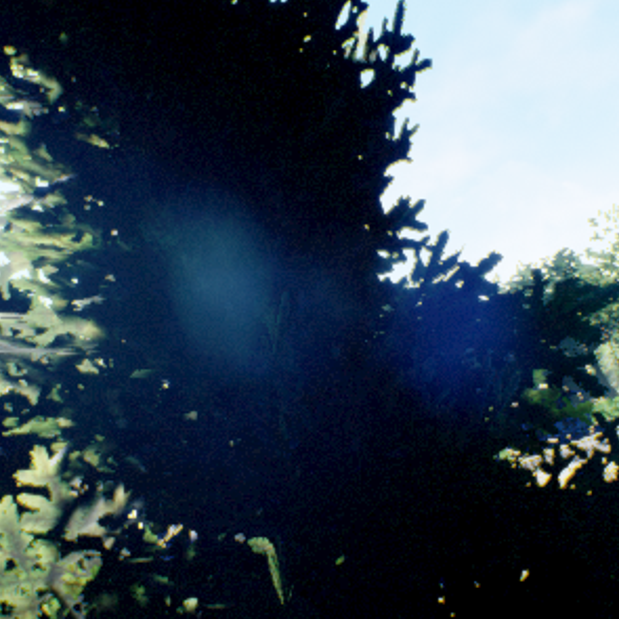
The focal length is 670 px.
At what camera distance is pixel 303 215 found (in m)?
5.60

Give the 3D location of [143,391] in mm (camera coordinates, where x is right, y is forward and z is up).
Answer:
(-1480, 6036, -718)

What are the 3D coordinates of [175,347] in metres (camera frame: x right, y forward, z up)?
(-1.19, 5.98, -0.32)

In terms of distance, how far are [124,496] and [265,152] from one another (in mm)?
2909

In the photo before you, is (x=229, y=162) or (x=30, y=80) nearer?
(x=229, y=162)

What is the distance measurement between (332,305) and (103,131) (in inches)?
94.1

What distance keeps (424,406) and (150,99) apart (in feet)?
12.6

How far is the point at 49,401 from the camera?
5.36 metres

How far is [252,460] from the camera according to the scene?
6.01 metres

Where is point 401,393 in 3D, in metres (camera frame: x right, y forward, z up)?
(0.83, 6.05, -0.74)

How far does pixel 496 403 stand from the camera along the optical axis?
371 centimetres

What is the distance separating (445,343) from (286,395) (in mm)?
1919

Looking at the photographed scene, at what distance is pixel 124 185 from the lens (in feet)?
19.8

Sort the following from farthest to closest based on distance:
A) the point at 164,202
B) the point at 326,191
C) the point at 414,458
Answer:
the point at 164,202 > the point at 326,191 > the point at 414,458

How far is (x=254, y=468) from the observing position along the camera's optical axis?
5654mm

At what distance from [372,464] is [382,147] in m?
4.05

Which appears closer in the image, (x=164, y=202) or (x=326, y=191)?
(x=326, y=191)

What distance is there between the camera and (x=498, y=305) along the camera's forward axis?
539cm

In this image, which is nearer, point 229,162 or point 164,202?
point 229,162

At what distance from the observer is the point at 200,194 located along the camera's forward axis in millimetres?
6101

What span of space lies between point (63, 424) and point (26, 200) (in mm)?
2040

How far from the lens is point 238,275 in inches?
213

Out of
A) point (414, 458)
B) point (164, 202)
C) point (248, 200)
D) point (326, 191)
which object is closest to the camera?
point (414, 458)
